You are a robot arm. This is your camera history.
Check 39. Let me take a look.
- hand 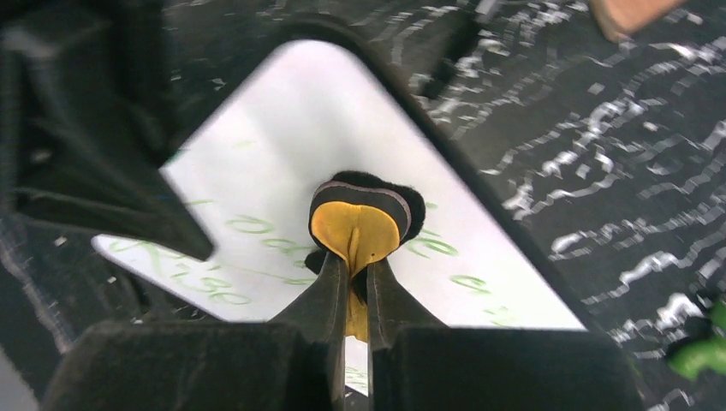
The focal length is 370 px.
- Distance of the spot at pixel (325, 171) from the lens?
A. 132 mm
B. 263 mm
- A
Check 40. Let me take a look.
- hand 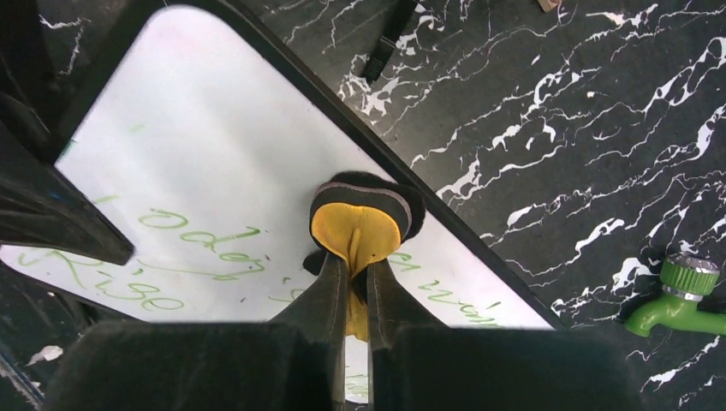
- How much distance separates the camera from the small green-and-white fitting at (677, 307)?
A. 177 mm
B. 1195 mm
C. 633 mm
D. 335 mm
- D
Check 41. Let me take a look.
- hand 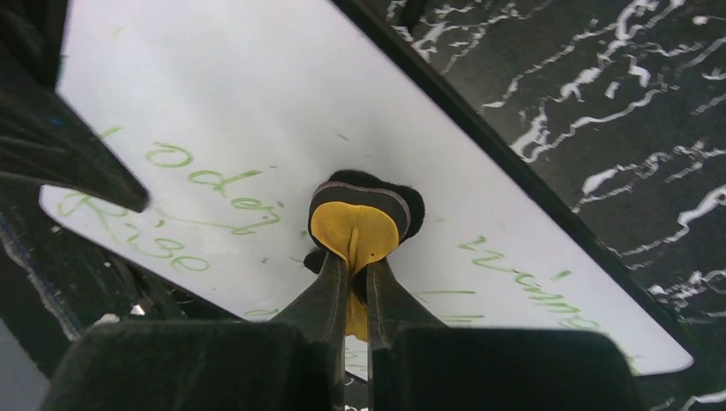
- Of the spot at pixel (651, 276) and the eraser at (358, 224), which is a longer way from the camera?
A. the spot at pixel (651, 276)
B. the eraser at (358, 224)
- A
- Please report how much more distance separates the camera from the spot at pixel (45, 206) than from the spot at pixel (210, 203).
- 30 mm.
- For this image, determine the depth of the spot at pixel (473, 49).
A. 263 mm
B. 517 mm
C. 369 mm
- A
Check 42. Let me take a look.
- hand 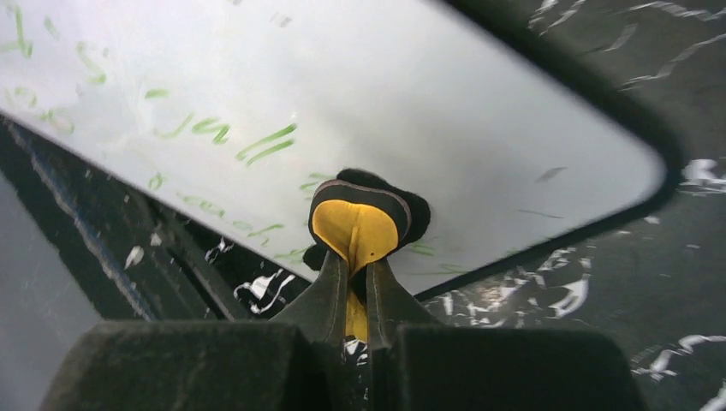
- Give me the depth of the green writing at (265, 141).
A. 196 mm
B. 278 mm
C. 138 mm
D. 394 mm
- C
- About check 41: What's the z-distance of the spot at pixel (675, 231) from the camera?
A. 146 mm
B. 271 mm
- B
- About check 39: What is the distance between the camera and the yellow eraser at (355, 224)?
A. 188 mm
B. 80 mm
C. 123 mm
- C
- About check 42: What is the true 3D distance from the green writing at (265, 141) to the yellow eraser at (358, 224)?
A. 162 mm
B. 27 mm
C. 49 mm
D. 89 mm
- C
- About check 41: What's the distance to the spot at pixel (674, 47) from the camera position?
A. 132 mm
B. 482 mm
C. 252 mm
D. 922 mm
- C
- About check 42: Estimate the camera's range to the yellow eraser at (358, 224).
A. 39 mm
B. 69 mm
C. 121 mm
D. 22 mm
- C
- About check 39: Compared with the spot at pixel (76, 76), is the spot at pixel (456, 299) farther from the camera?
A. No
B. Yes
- B
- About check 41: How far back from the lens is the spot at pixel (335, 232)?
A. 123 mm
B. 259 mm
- A
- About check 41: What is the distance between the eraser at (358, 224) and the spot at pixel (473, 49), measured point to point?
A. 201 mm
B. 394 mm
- A
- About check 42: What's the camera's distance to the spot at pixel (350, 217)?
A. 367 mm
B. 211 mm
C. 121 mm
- C
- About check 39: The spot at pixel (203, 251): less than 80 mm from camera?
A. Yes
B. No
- B
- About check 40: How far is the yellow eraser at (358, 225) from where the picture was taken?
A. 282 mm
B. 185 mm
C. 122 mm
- C
